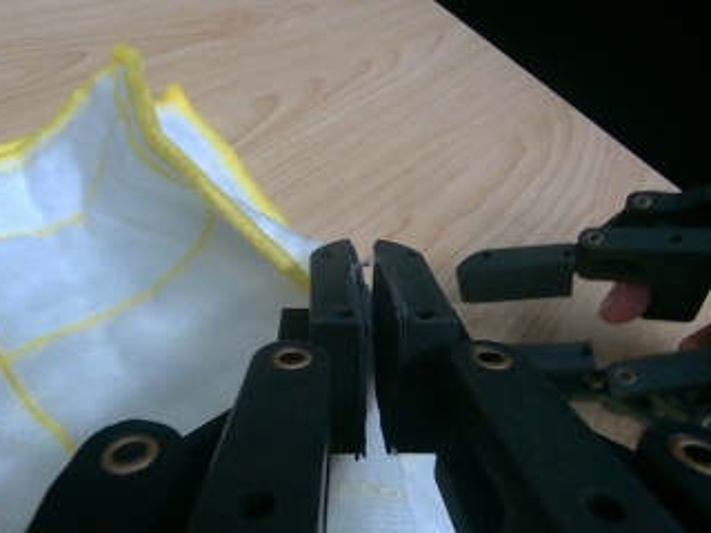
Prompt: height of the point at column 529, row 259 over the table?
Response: about 1.8 in

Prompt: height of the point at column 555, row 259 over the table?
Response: about 1.9 in

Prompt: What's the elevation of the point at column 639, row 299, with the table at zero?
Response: about 1.9 in

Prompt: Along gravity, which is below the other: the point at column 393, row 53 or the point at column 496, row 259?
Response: the point at column 393, row 53

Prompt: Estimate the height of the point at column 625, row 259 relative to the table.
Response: about 2.4 in

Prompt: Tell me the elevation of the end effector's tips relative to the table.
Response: about 2.5 in

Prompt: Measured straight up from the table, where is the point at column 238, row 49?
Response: about 0.0 in

